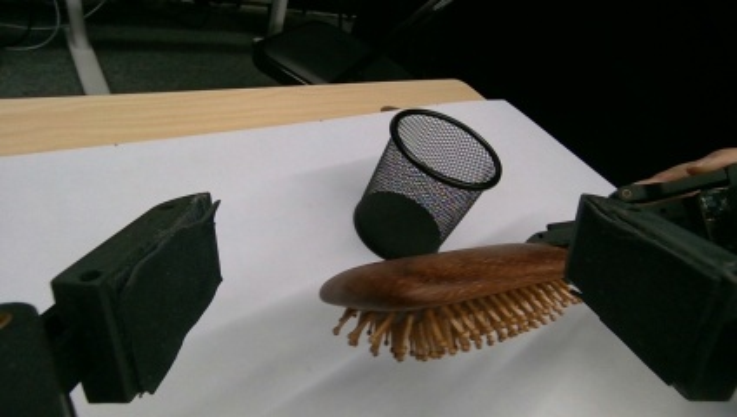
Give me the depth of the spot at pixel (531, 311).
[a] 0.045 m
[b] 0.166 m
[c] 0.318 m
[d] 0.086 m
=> [b]
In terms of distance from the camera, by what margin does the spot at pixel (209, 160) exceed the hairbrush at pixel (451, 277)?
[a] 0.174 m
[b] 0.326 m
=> [a]
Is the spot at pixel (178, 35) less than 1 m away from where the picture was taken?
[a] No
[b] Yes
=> [a]
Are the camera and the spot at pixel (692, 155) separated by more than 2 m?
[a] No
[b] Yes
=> [a]
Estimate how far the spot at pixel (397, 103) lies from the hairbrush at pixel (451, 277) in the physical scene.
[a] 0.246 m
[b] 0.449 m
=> [b]
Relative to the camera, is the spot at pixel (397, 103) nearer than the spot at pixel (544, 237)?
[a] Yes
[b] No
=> [b]
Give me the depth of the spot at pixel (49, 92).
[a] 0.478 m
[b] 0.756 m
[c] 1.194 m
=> [c]
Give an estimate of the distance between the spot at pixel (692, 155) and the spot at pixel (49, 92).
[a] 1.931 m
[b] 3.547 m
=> [a]
